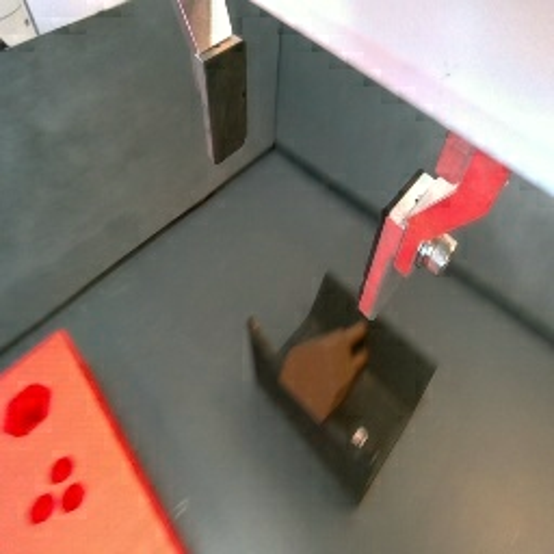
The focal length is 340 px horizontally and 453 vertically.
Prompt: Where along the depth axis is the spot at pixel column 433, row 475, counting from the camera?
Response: I'd estimate 27 centimeters.

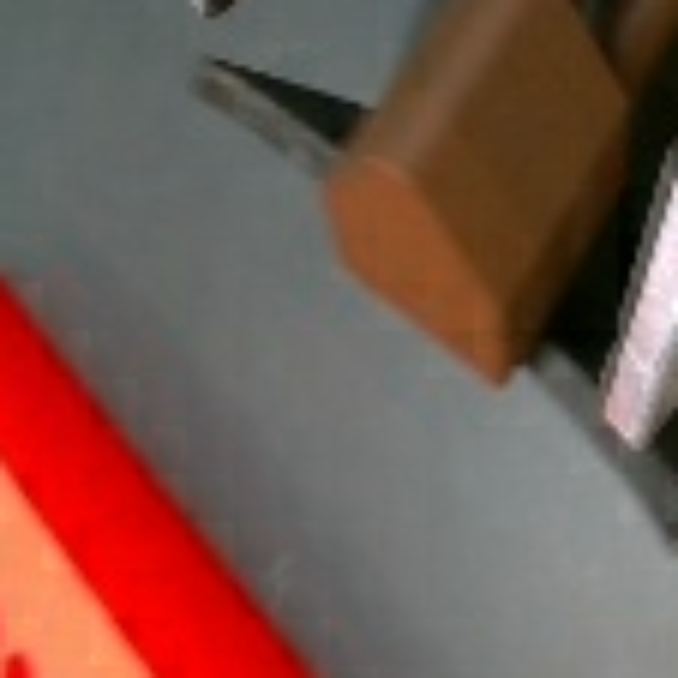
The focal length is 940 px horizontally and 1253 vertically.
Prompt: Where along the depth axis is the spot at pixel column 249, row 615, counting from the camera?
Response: I'd estimate 28 centimeters.

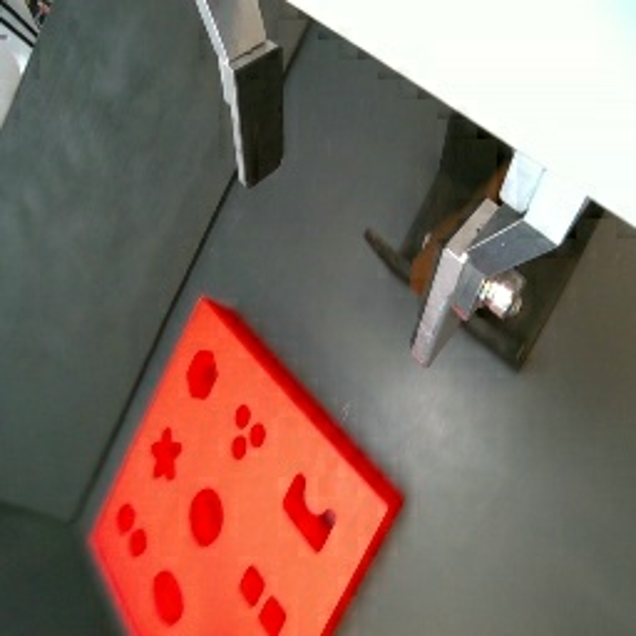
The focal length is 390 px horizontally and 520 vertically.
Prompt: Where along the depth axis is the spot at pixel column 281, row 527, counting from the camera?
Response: I'd estimate 31 centimeters.

